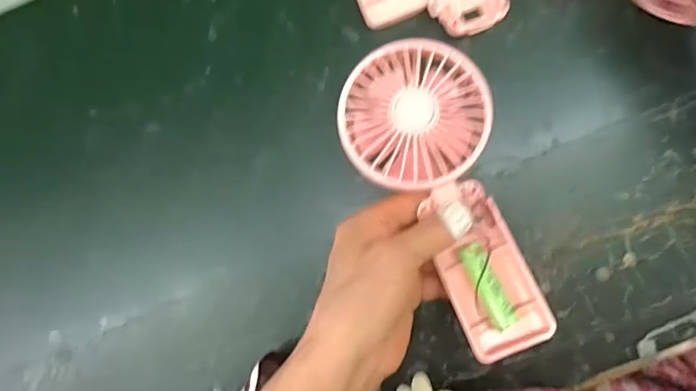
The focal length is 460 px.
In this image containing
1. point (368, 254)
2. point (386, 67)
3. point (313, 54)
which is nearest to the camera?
point (368, 254)

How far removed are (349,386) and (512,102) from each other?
0.657 feet

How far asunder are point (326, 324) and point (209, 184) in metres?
0.147

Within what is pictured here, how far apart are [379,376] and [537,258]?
12.8cm

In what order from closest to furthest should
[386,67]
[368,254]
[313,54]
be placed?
[368,254]
[386,67]
[313,54]

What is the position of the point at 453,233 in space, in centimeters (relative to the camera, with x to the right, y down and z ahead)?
(5.8, 2.0, 25.0)

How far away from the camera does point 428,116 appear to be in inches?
10.19

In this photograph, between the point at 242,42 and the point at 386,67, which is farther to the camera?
the point at 242,42

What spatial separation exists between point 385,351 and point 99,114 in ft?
0.835

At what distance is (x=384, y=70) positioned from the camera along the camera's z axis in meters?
0.267

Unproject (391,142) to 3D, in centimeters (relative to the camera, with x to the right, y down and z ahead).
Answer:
(2.6, -3.1, 26.0)

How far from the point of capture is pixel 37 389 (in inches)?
13.00

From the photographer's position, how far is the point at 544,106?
29.5 centimetres

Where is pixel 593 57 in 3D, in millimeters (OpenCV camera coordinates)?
(162, -91, 289)

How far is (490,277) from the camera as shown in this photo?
0.850 feet

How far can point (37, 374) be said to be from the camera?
1.084 ft

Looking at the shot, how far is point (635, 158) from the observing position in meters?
0.284

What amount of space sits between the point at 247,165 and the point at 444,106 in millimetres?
145

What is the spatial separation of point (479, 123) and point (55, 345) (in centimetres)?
31.8

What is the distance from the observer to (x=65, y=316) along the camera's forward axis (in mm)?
330

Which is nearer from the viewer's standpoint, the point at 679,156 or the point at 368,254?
the point at 368,254

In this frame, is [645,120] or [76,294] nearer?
[645,120]

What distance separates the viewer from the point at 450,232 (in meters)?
0.250
